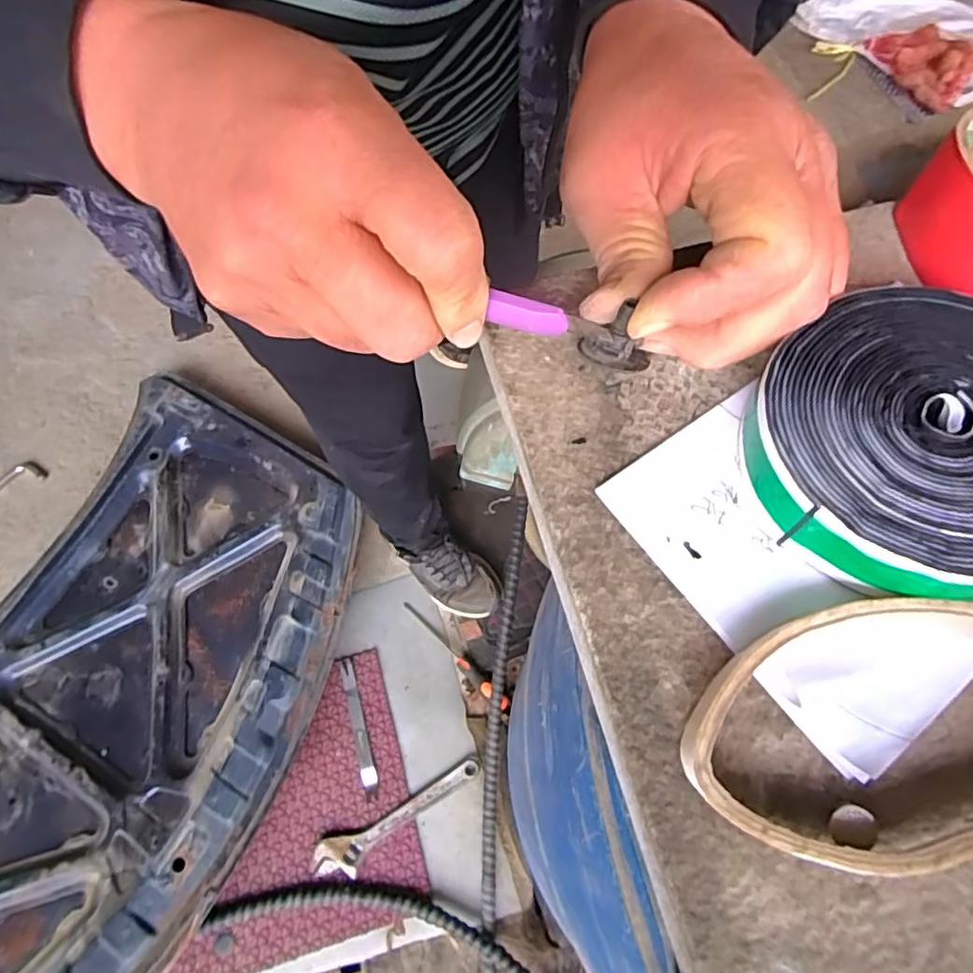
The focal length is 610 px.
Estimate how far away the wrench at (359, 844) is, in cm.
95.9
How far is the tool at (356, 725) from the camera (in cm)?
104.3
